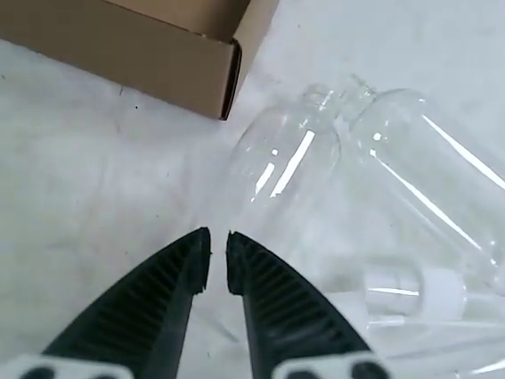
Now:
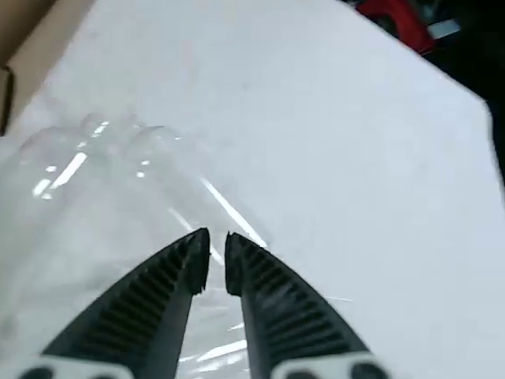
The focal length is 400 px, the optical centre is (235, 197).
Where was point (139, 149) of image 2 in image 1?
[368, 121]
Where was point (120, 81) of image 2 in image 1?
[338, 42]
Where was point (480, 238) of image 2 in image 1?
out of view
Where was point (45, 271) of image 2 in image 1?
hidden
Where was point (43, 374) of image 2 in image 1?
on the gripper
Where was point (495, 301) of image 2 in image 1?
out of view
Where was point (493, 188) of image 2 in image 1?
out of view
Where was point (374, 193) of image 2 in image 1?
out of view
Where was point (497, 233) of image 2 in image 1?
out of view
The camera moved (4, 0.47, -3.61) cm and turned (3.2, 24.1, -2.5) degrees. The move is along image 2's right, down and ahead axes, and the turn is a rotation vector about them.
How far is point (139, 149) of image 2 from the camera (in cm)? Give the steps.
In image 1: (368, 121)
Lens distortion: small
Without the rotation = (368, 121) rotated by (-3.2, -24.1, 2.5) degrees = (197, 149)
Parallax in x = 197 - 139 = 58 px
Pixels from centre = 197 - 235 = -38 px
Depth = (focal length * move right - pixels from centre * move ahead) / parallax = (400 * 4 - (-38) * (-3.61)) / 58 = (1600 - 137.18) / 58 = 1462.82 / 58 = 25.2 cm
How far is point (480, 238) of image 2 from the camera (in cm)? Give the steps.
In image 1: out of view, so can't triangulate
Estimated depth: about 45.2 cm
